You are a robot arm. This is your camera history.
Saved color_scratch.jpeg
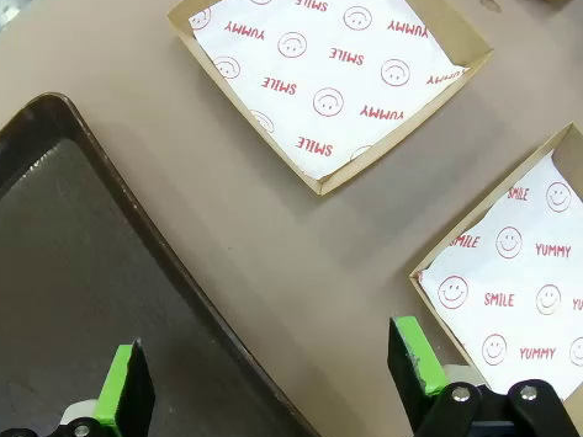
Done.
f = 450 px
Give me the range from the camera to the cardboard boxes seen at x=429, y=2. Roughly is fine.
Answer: The z-distance from the camera to the cardboard boxes seen at x=429, y=2 is 24 centimetres.
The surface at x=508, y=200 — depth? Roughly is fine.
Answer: The z-distance from the camera to the surface at x=508, y=200 is 24 centimetres.
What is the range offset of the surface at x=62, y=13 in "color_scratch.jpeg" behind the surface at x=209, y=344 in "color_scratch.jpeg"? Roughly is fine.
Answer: From the camera, the surface at x=62, y=13 in "color_scratch.jpeg" is more distant than the surface at x=209, y=344 in "color_scratch.jpeg" by 4 centimetres.
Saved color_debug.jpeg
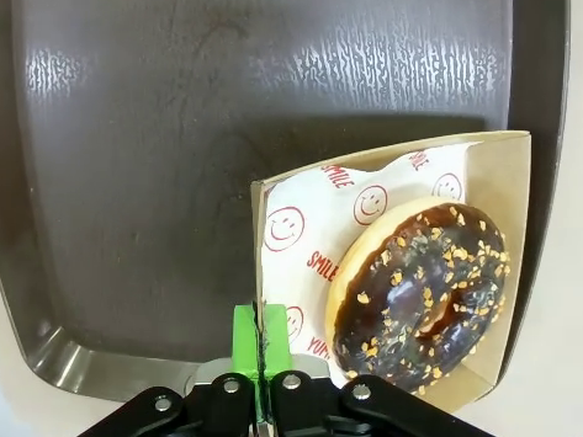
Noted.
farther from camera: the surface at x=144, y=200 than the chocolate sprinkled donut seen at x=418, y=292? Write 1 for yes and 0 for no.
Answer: 1
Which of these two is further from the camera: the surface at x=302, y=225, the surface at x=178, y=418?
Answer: Of the surface at x=302, y=225 and the surface at x=178, y=418, the one sitting further away is the surface at x=302, y=225.
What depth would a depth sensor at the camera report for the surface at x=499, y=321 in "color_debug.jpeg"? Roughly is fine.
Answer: The camera is separated from the surface at x=499, y=321 in "color_debug.jpeg" by 20 centimetres.
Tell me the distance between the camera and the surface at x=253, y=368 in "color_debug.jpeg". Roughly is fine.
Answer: Along the camera's viewing axis, the surface at x=253, y=368 in "color_debug.jpeg" is 11 centimetres out.
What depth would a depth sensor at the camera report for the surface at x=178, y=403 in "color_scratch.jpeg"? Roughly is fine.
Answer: The surface at x=178, y=403 in "color_scratch.jpeg" sits 23 centimetres from the camera.
